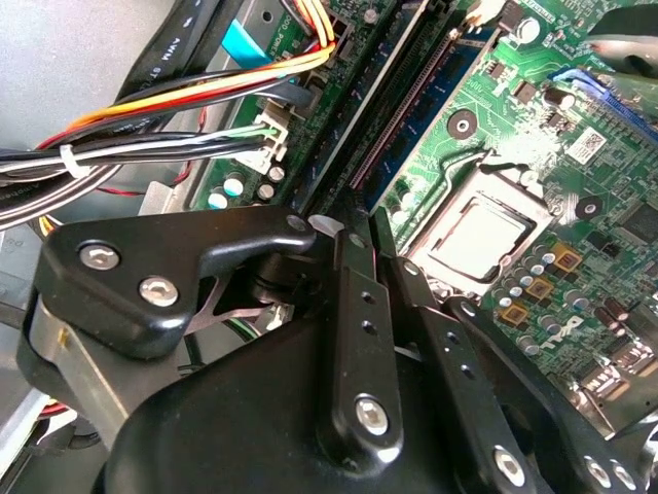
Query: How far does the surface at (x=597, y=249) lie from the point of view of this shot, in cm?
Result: ~19.4 cm
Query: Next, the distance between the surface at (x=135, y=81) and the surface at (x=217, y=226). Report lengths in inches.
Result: ~1.8 in
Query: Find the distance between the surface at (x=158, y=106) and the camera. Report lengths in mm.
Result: ~106 mm
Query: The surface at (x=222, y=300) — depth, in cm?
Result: ~11.2 cm
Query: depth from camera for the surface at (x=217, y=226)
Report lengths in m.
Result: ~0.099 m
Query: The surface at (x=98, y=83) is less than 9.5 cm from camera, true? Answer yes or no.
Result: no
